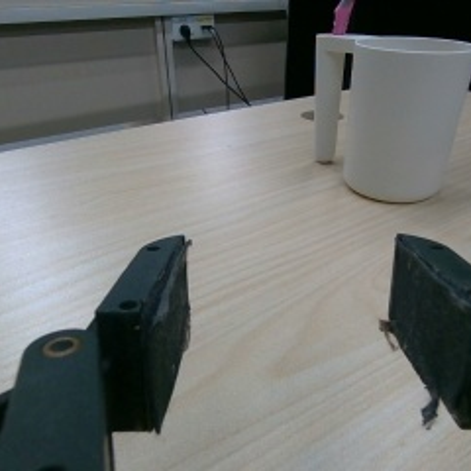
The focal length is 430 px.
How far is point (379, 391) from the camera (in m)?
0.158
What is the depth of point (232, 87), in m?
1.666
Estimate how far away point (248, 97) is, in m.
1.747
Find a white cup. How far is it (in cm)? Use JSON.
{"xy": [411, 71], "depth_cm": 24.3}
